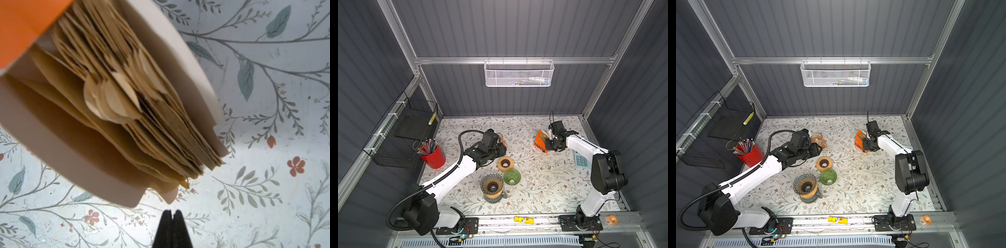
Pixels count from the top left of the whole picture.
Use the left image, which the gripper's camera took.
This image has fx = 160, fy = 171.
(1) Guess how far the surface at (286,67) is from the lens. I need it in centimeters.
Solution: Depth: 14.7 centimeters.
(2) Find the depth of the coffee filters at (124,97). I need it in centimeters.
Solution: Depth: 6.4 centimeters.
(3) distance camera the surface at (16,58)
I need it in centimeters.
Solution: I'd estimate 6.0 centimeters.
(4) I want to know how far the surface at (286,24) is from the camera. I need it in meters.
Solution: The surface at (286,24) sits about 0.145 meters away.
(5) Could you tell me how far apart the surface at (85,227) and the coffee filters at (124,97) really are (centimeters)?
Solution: It's about 17.4 centimeters.
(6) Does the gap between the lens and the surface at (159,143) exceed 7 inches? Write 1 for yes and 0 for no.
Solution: 0
